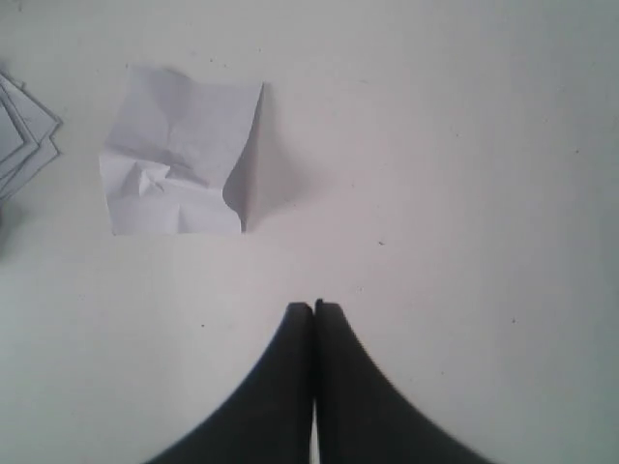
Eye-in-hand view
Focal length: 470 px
- What's the range from the camera to the crumpled white paper seen at (179, 154)?
[a] 22 inches
[b] 14 inches
- [b]
- What's the range from the camera to point (401, 404)?
[a] 3 inches
[b] 31 inches
[c] 14 inches
[d] 6 inches
- [a]
- What's the range from the camera to point (538, 344)?
[a] 24 inches
[b] 12 inches
[c] 48 inches
[d] 6 inches
- [b]
- What's the range from the camera to point (603, 240)?
[a] 12 inches
[b] 24 inches
- [a]
- What's the range from the camera to point (556, 231)?
[a] 6 inches
[b] 3 inches
[c] 13 inches
- [c]
